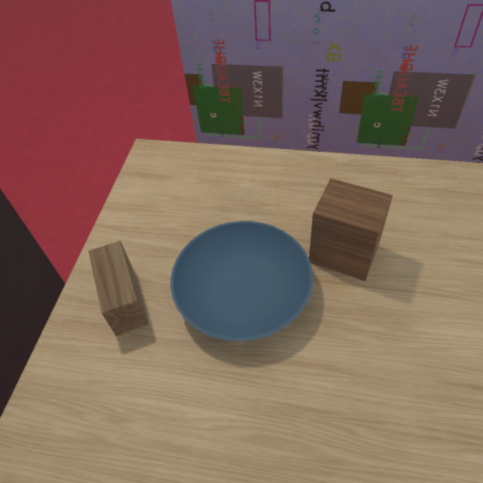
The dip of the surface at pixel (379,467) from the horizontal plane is 0°.
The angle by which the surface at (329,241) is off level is 90°.
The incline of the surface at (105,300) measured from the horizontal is 0°.
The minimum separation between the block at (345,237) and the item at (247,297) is 0.008 metres.
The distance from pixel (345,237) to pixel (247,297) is 0.120 metres.
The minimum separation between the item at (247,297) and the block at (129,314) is 0.032 metres.
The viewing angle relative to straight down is 38°.
